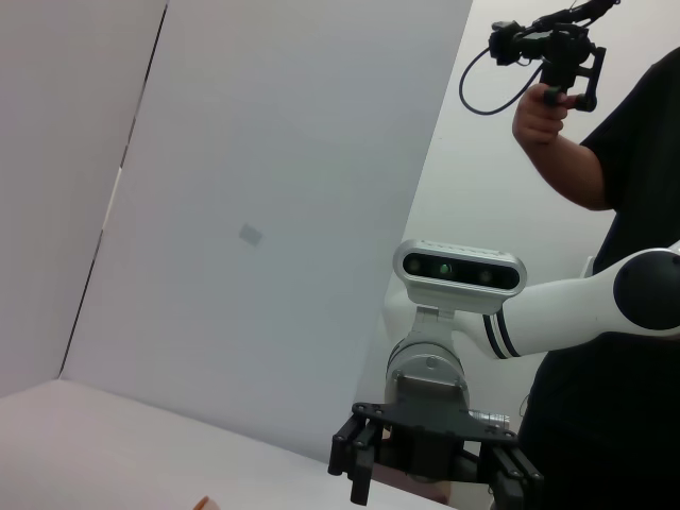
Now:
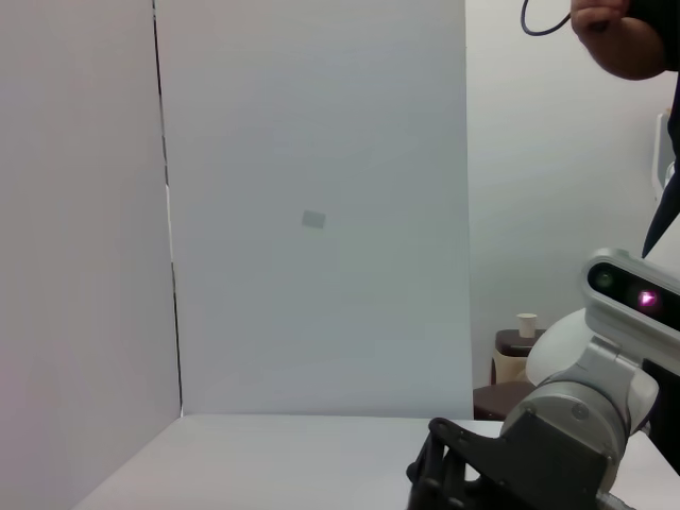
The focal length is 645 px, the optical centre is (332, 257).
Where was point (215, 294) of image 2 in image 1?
[133, 274]
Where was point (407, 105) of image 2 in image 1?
[367, 164]
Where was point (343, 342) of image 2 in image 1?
[238, 358]
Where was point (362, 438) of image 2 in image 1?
[225, 451]
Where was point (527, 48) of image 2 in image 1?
[494, 158]
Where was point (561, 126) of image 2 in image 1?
[502, 238]
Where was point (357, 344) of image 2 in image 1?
[251, 364]
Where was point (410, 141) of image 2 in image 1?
[360, 196]
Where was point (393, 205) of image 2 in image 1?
[326, 247]
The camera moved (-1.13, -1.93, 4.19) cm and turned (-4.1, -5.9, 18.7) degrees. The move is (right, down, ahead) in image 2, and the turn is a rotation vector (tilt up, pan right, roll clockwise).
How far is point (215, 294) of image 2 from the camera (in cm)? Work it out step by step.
In image 1: (133, 274)
Lens distortion: small
Corrected for the turn = (133, 274) rotated by (4.1, 5.9, -18.7) degrees = (211, 279)
Shift in y = 279 - 294 = -15 px
Pixels from centre = 279 - 257 = 22 px
Depth = (focal length × move down - pixels from centre × move ahead) / shift = (645 × (-1.93) - 22 × 4.19) / (-15) = (-1244.85 - 92.18) / (-15) = -1337.03 / (-15) = 89.1 cm
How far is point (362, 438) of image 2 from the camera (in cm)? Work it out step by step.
In image 1: (225, 451)
Lens distortion: small
Corrected for the turn = (225, 451) rotated by (4.1, 5.9, -18.7) degrees = (351, 414)
Shift in y = 414 - 438 = -24 px
Pixels from centre = 414 - 257 = 157 px
Depth = (focal length × move down - pixels from centre × move ahead) / shift = (645 × (-1.93) - 157 × 4.19) / (-24) = (-1244.85 - 657.83) / (-24) = -1902.68 / (-24) = 79.3 cm
